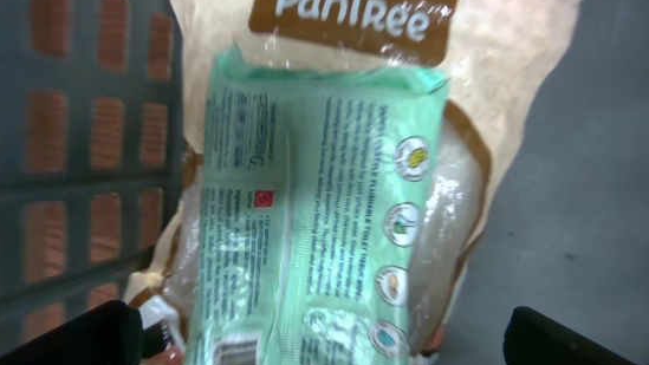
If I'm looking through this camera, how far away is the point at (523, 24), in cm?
Somewhere near 13.5 cm.
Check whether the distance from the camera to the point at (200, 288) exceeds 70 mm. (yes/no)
yes
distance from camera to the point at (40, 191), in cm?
11.9 cm or so.
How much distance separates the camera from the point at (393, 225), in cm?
About 11.2 cm from the camera.
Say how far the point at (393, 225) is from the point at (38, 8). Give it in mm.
Roughly 121 mm.
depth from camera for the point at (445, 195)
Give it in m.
That's 0.137 m.
